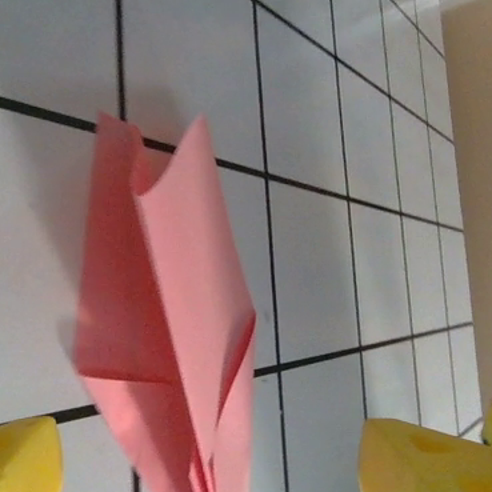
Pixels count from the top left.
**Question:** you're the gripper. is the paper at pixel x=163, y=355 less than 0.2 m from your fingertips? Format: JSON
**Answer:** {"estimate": true}

